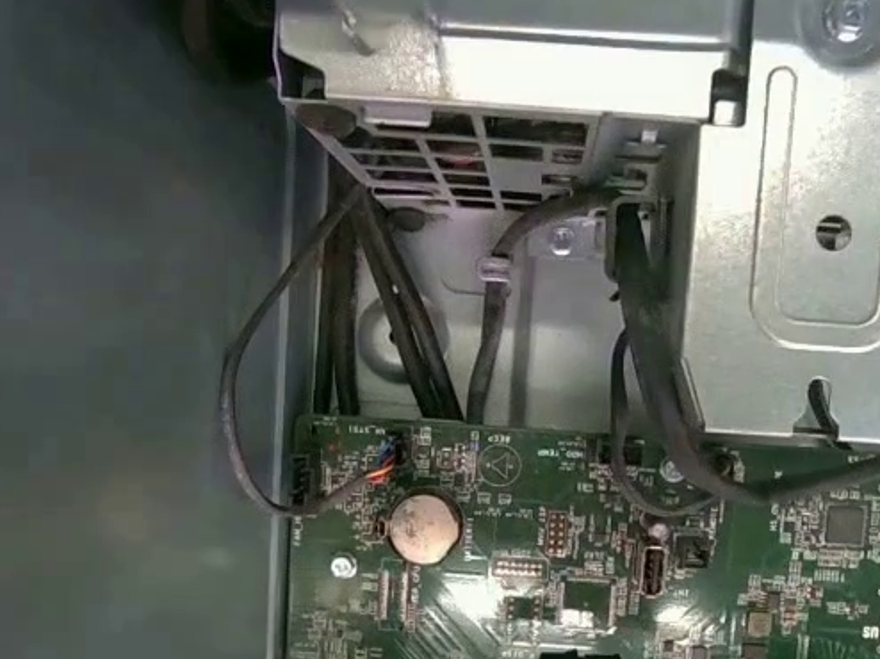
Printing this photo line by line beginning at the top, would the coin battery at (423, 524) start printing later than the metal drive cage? Yes
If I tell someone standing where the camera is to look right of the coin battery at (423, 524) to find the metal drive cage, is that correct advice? Yes
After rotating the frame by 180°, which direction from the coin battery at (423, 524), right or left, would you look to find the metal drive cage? Left
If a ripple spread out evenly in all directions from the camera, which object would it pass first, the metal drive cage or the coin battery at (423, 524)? The metal drive cage
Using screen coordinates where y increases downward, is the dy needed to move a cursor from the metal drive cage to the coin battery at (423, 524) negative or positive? Positive
